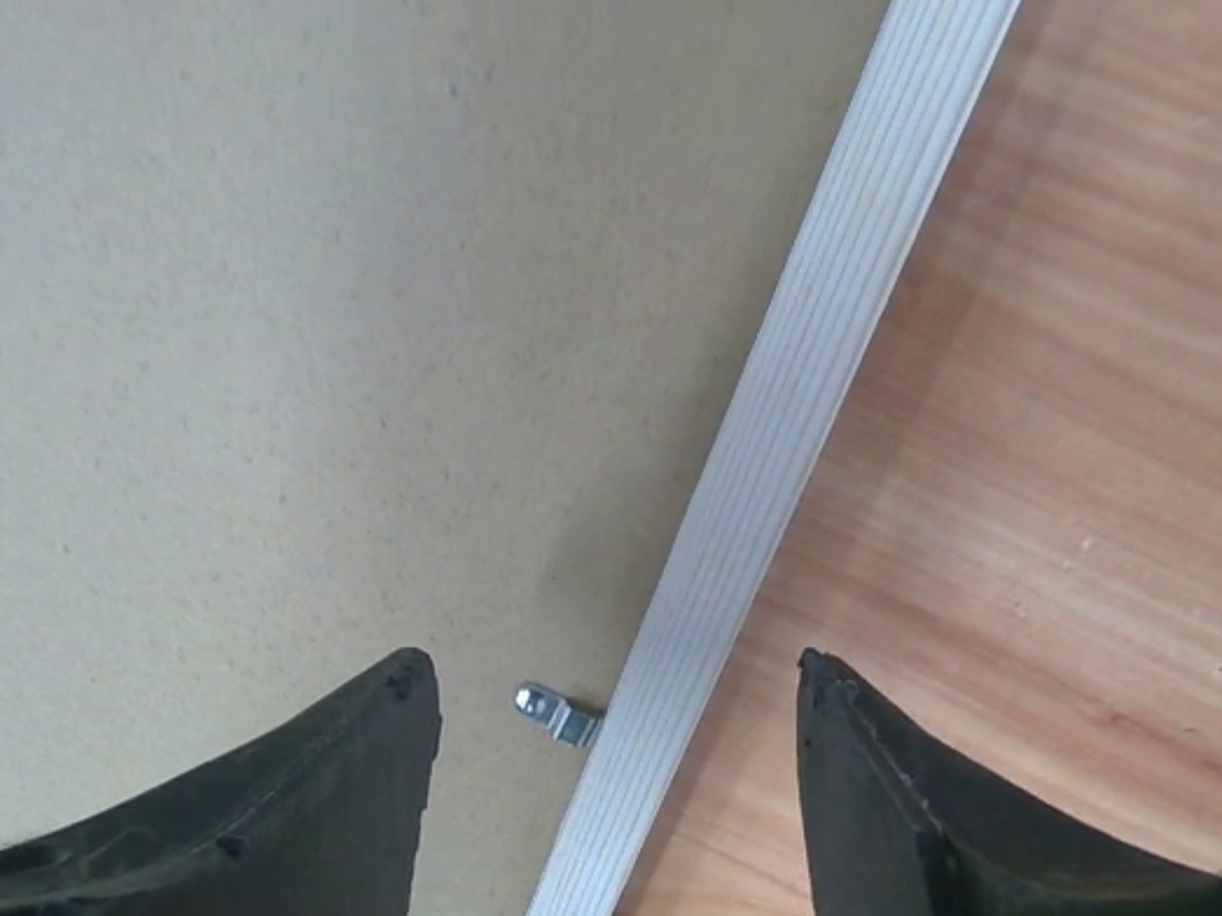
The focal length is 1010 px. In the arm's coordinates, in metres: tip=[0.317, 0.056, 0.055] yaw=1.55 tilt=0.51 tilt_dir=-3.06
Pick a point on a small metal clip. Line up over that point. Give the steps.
Small metal clip: at (547, 706)
Where the gripper would land: (625, 583)
Offset right in the picture ~ -0.015 m
Offset up in the picture ~ -0.024 m
Picture right, in the arm's axes = (cos(yaw), sin(yaw)) = (cos(1.55), sin(1.55)) = (0.021, 1.000)
Picture up, in the arm's axes = (-sin(yaw), cos(yaw)) = (-1.000, 0.021)
Move = offset right * picture right + offset up * picture up = -0.015 * (0.021, 1.000) + (-0.024) * (-1.000, 0.021) = (0.024, -0.016) m
Target = tip + move = (0.317, 0.056) + (0.024, -0.016) = (0.341, 0.040) m
Length of the move = sqrt(0.024**2 + (-0.016)**2) = 0.029 m
Already lined up (within 0.02 m)? 0.029 >= 0.02, so no
